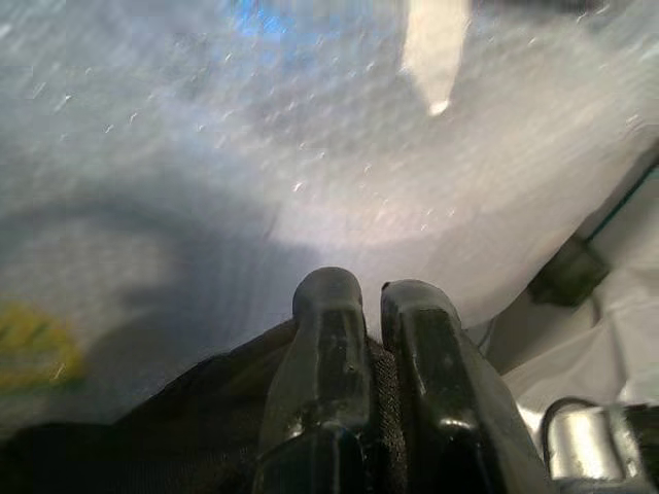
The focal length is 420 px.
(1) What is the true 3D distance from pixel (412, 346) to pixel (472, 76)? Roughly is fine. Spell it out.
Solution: seventeen centimetres
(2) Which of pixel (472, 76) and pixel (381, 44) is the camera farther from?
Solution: pixel (472, 76)
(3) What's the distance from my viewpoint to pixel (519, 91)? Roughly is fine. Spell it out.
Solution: twenty-two centimetres
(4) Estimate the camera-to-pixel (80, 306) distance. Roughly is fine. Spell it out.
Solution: nineteen centimetres
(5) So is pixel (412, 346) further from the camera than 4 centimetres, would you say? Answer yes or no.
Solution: yes
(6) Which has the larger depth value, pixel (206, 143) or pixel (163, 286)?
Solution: pixel (163, 286)
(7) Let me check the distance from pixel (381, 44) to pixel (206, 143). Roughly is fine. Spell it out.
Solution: eight centimetres
